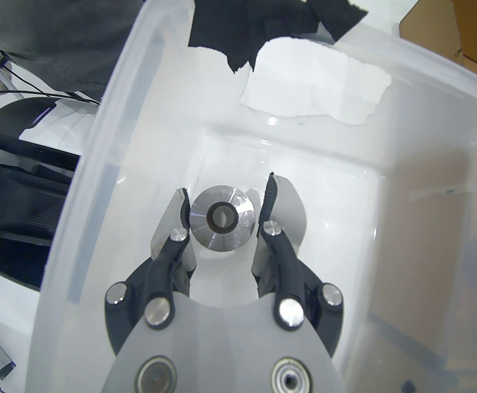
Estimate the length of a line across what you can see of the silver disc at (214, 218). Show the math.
True size ≈ 3.8 cm
Opposite edges: (189, 218), (255, 218)
Size in pixels = 255 - 189 = 66 px
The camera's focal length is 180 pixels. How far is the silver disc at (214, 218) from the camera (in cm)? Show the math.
Depth = focal length × true size / size in pixels = 180 × 3.8 / 66 = 10.4 cm
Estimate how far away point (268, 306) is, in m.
0.060
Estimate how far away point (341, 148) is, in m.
0.147
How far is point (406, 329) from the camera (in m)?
0.104
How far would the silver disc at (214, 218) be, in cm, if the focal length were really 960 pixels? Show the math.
Depth = focal length × true size / size in pixels = 960 × 3.8 / 66 = 55.3 cm
